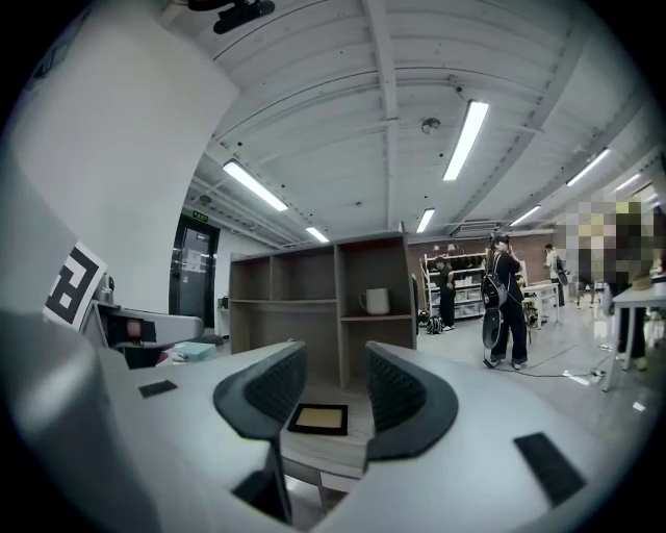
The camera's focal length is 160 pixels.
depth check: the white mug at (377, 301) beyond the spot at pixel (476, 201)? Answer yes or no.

No

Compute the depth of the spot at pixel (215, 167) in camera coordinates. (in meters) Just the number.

1.736

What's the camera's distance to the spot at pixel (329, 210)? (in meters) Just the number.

3.369

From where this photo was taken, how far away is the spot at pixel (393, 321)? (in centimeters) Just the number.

60.0

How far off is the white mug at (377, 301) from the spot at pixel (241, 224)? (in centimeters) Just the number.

404.7

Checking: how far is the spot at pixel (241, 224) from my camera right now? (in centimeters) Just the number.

351.7

